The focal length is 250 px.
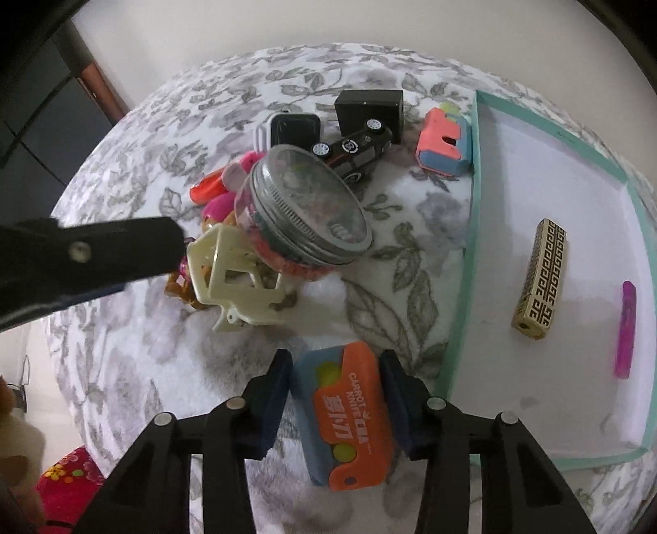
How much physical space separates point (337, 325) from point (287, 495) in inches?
4.15

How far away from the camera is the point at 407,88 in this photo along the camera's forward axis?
0.690ft

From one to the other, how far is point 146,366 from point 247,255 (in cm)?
12.5

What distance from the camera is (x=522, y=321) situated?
4.29 inches

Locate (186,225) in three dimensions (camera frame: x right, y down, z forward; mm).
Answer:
(-122, -53, 181)

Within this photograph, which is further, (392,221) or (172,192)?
(172,192)

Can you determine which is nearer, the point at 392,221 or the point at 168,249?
the point at 168,249

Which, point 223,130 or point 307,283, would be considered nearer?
point 307,283

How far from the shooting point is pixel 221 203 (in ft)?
0.440

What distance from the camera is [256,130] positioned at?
14.7cm

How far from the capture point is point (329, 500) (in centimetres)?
10.3

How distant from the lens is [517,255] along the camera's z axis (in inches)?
5.22

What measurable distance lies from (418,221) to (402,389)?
0.109 metres

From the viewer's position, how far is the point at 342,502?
102mm

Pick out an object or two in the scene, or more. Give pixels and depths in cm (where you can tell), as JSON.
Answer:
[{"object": "gold patterned bar", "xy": [540, 279], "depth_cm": 11.0}, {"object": "black toy car", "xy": [357, 151], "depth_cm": 14.6}, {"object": "pink-and-blue toy", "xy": [442, 149], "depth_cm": 14.8}, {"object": "magenta stick", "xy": [625, 327]}, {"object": "black box", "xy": [368, 109], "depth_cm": 15.4}, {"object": "shallow tray", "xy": [473, 230]}]

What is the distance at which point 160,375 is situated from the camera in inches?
5.51

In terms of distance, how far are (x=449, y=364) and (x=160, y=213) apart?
0.855 feet

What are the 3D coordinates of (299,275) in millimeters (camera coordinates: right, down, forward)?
(-16, -7, 120)
